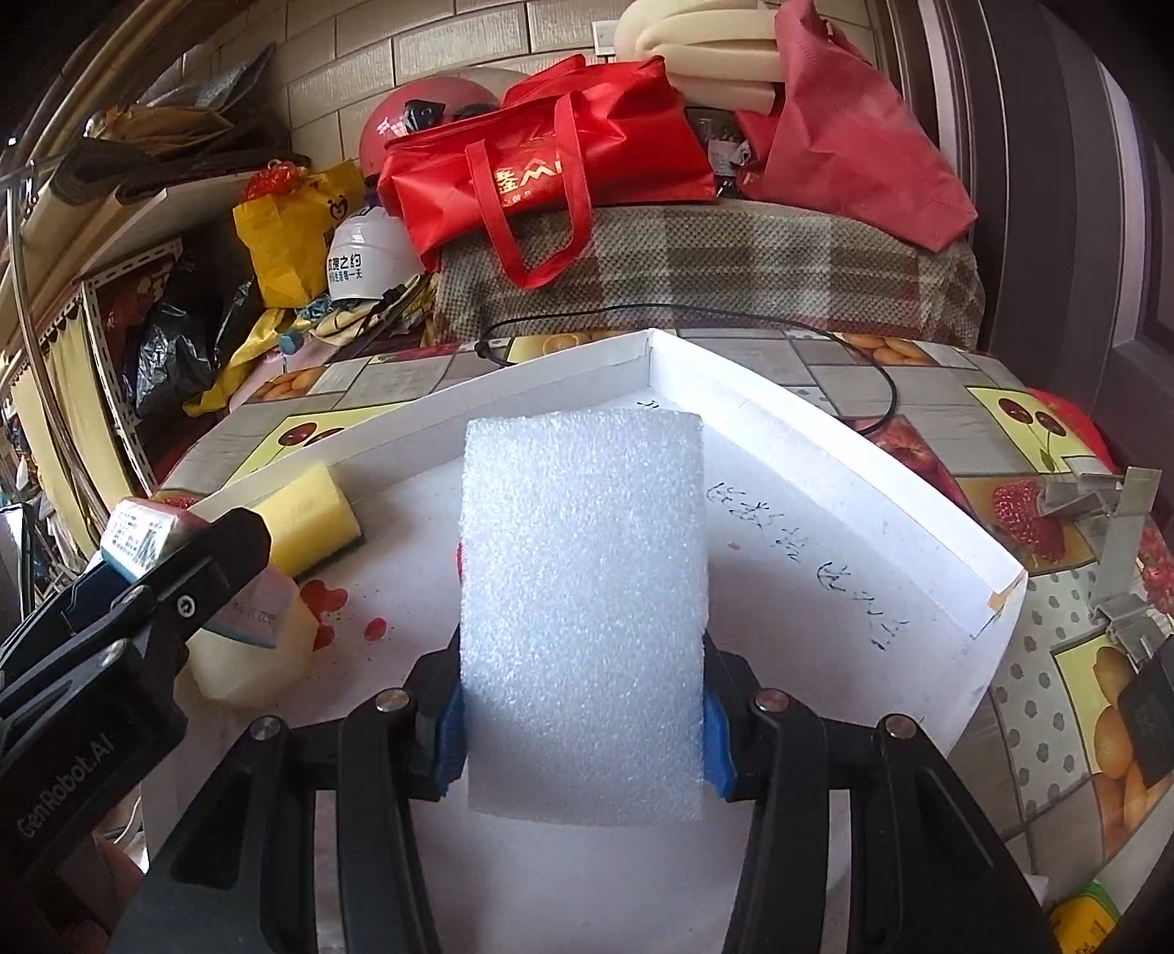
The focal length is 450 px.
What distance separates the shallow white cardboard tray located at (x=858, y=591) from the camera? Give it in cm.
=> about 15.4 cm
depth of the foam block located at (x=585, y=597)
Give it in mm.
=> about 90 mm
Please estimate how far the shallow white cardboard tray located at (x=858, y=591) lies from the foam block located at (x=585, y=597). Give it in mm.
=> about 128 mm
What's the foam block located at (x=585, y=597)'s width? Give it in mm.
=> about 51 mm
